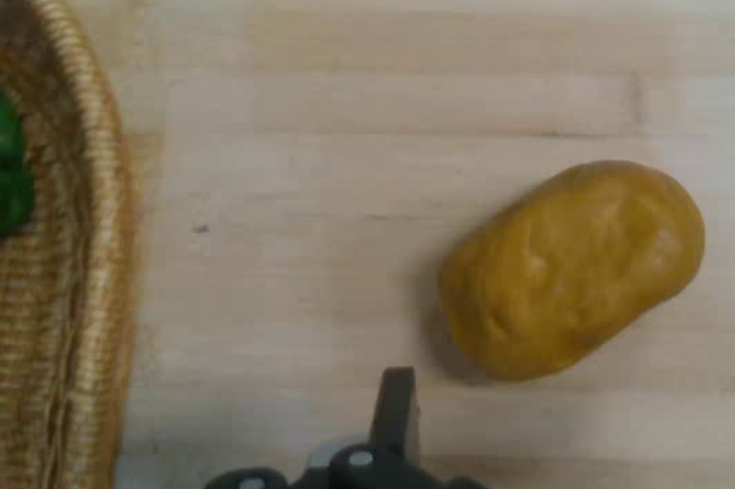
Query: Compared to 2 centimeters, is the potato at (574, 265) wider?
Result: Yes
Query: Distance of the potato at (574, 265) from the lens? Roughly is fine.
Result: 26 centimeters or so.
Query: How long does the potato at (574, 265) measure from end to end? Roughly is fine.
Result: It's about 9 centimeters long.
